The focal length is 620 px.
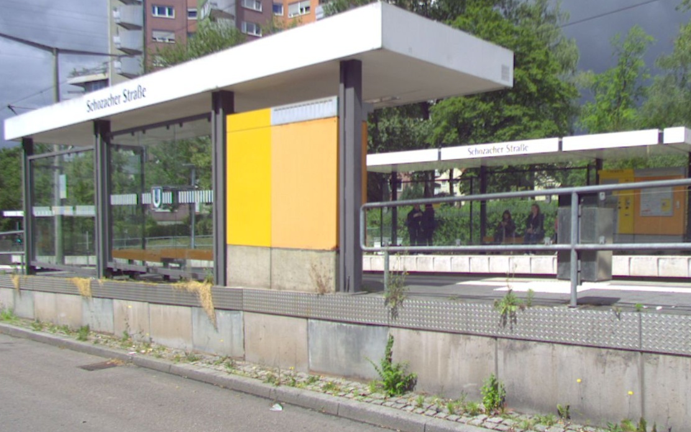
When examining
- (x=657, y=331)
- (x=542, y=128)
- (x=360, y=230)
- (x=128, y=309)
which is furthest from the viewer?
(x=542, y=128)

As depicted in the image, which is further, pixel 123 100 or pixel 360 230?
pixel 123 100

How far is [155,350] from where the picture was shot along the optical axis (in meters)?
8.63

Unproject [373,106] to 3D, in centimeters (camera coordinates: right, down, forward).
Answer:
(32, -114, 673)

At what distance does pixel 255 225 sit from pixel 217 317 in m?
1.35

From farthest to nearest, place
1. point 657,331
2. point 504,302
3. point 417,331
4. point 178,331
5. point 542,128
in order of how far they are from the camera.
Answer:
point 542,128 → point 178,331 → point 417,331 → point 504,302 → point 657,331

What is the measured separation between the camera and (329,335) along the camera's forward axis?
20.9ft

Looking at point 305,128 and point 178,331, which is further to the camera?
point 178,331

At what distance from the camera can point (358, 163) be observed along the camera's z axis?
6204mm

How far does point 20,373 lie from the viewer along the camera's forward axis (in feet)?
26.7

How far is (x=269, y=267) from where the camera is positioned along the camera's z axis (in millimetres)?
7222

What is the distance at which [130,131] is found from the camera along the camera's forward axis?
11793mm

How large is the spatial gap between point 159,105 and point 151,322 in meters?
3.02

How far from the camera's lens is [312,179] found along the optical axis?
665 cm

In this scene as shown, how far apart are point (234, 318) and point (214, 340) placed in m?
0.60

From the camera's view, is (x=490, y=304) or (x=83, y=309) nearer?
(x=490, y=304)

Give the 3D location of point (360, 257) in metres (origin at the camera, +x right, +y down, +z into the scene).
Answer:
(0.15, 0.41, 6.30)

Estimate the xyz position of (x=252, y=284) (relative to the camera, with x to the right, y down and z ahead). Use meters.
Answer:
(-1.09, 0.80, 7.43)

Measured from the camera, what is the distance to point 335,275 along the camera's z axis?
6416 mm

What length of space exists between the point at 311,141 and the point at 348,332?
201 cm

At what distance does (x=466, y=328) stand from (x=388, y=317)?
3.03ft

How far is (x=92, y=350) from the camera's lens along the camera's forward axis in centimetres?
922

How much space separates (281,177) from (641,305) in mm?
4083
